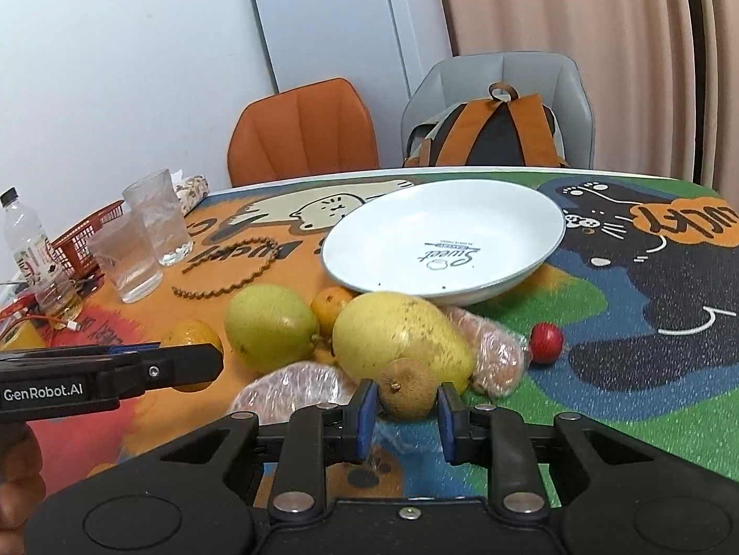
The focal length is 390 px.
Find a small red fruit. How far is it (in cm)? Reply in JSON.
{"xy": [547, 342], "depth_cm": 22.3}
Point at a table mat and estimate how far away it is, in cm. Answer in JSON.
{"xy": [687, 421], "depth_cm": 17.2}
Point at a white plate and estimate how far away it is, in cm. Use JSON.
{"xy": [504, 211], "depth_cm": 36.7}
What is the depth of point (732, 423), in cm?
15.9
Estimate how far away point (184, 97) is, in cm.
90.4
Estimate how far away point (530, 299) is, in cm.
28.9
